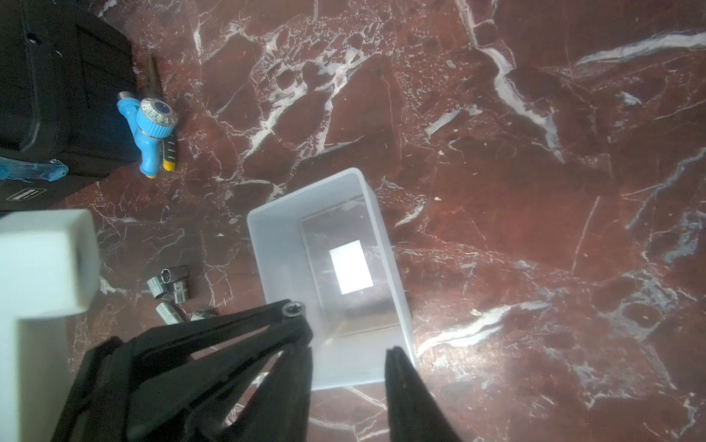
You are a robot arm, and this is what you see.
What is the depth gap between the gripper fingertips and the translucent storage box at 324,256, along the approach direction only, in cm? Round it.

around 16 cm

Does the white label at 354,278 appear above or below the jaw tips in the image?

above

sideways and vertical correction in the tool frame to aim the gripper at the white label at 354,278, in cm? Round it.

right by 1 cm, down by 8 cm

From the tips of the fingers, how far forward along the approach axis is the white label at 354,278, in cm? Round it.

around 14 cm

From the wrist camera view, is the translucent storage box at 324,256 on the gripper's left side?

yep

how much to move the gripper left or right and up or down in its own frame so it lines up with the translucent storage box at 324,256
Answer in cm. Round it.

left by 3 cm, down by 7 cm

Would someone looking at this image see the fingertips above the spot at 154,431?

yep

